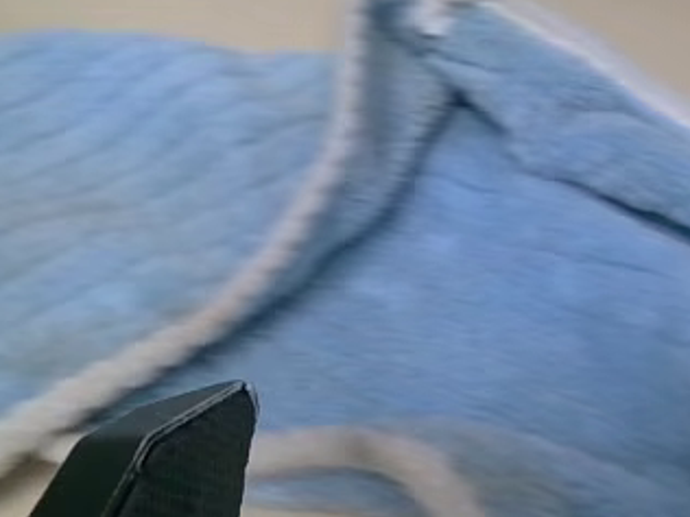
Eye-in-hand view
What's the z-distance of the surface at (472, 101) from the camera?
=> Looks like 23 centimeters.
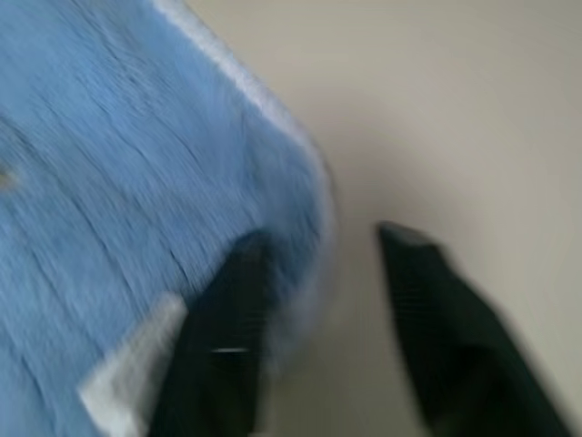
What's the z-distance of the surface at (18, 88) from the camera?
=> Looks like 10 centimeters.
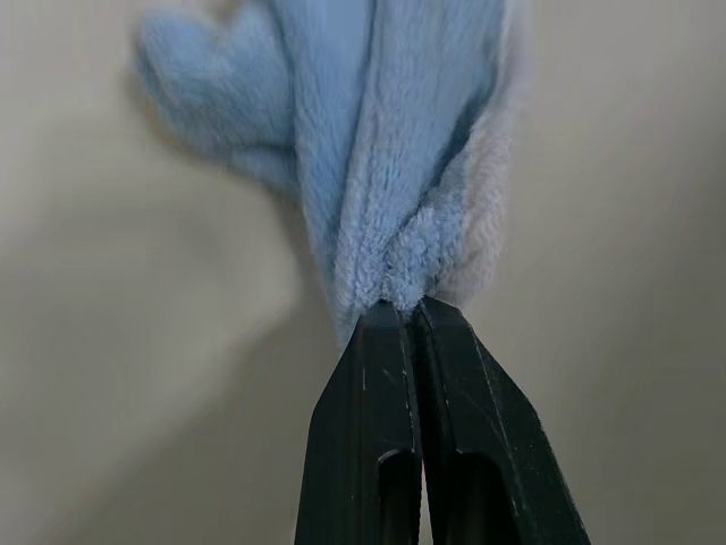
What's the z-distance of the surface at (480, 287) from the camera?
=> Looks like 10 centimeters.
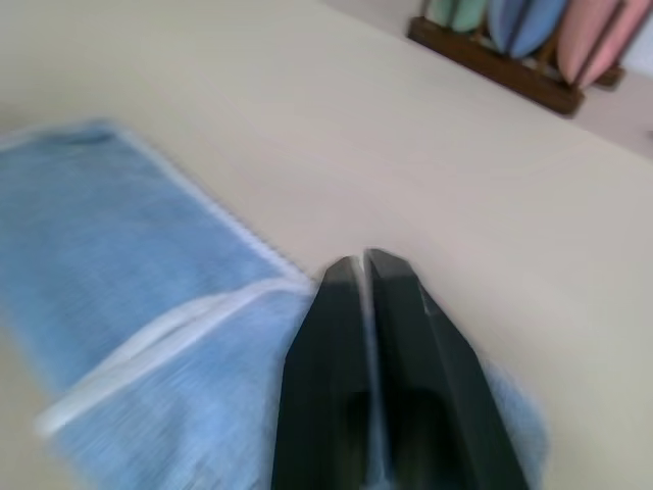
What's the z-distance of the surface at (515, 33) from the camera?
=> Looks like 37 centimeters.
